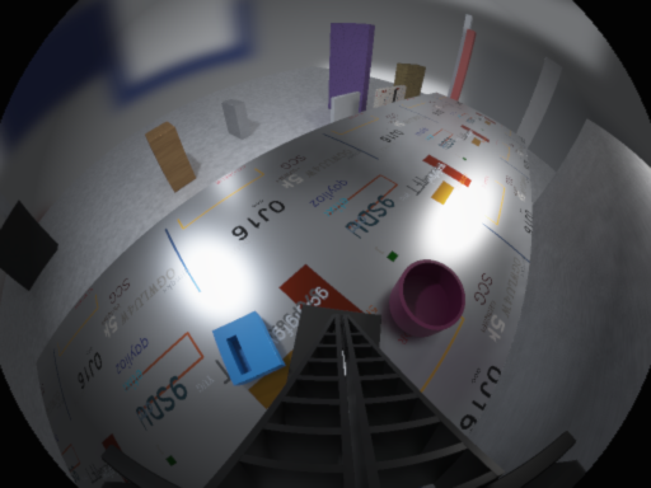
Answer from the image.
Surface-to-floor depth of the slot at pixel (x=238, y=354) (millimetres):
16
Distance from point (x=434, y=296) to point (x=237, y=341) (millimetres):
229
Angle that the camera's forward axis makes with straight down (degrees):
35
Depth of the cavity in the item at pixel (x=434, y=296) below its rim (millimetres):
31
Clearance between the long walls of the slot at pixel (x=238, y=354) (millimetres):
12
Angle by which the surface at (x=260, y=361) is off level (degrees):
0
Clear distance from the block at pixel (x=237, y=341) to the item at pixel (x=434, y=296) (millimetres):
127
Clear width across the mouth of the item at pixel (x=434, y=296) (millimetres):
73
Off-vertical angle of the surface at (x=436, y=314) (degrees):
90
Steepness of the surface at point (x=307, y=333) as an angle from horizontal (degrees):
0
